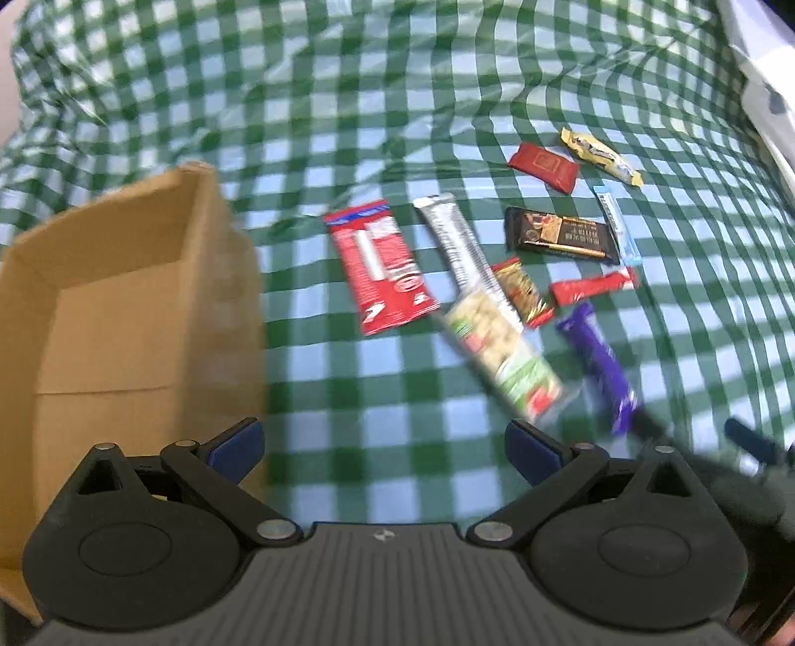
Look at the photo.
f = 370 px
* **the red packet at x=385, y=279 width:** 6 cm.
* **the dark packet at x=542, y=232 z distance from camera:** 32 cm.
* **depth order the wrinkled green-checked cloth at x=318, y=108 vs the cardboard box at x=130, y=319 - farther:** The wrinkled green-checked cloth.
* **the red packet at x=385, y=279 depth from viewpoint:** 31 cm.
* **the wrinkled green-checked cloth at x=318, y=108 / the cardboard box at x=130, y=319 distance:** 32 cm.
